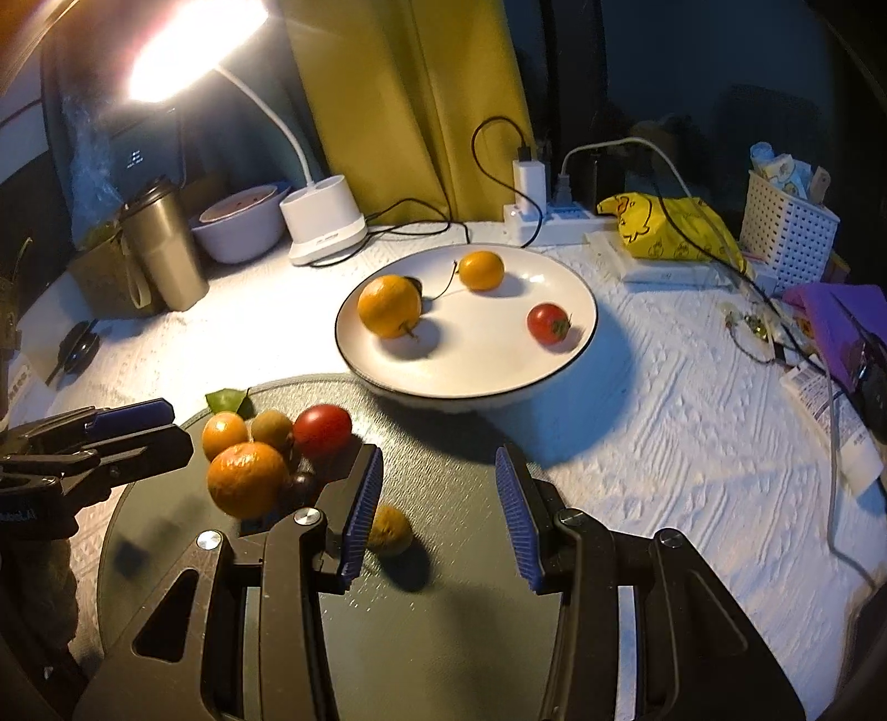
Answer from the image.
### Which is the closer of the two, the round grey mat near (443, 620) or the red tomato near (548, 323)? Answer in JSON.
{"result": "round grey mat"}

### how far away is the yellow bag near (665, 227) from the camera in this shot
Answer in mm. Answer in JSON.
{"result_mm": 227}

### Does the red tomato near (548, 323) fit in 12 millimetres of space side to side? Answer in JSON.
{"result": false}

### Which is farther away in this picture, the small yellow fruit near (389, 529) or the bowl near (239, 224)? Answer in JSON.
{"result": "bowl"}

